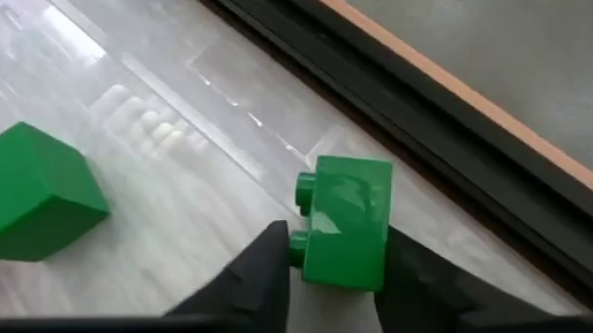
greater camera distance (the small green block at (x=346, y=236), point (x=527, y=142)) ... point (x=527, y=142)
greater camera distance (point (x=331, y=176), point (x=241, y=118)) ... point (x=241, y=118)
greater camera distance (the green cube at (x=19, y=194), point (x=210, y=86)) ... point (x=210, y=86)
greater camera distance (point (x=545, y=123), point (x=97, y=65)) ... point (x=97, y=65)
